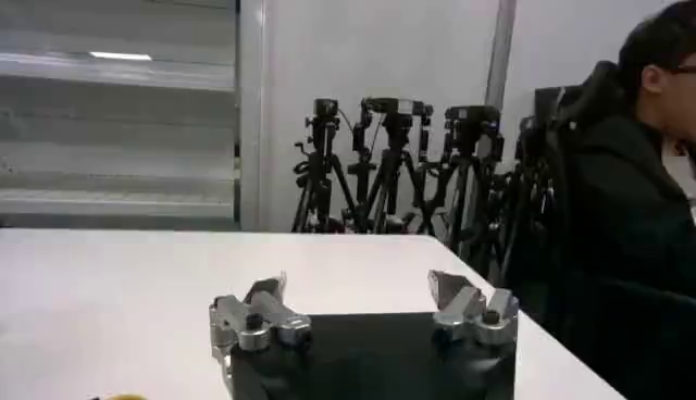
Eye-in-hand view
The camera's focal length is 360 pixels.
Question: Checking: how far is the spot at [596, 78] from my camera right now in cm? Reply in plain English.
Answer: In camera coordinates, the spot at [596, 78] has a depth of 80.4 cm.

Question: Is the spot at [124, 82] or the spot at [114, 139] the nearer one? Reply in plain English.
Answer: Comparing the spot at [124, 82] with the spot at [114, 139], the nearer to the camera is the spot at [124, 82].

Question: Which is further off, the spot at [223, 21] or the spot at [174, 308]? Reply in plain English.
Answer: Of the spot at [223, 21] and the spot at [174, 308], the more distant from the viewpoint is the spot at [223, 21].

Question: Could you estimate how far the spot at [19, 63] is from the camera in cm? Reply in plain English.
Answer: By my estimate, the spot at [19, 63] is 92.4 cm from the camera.

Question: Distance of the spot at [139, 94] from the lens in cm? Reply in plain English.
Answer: From the viewpoint of this photo, the spot at [139, 94] is 129.5 cm away.

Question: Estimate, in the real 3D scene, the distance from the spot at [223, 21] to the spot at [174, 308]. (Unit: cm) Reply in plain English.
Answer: The spot at [174, 308] lies at a distance from the spot at [223, 21] of about 127.3 cm.

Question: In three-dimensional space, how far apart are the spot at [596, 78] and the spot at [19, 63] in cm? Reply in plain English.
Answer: The spot at [19, 63] lies at a distance from the spot at [596, 78] of about 142.0 cm.

